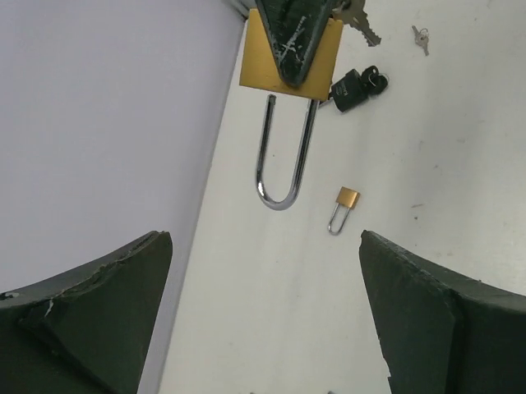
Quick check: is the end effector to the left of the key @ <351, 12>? yep
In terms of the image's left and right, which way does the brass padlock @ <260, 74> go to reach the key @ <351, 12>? right
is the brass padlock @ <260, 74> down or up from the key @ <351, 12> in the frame down
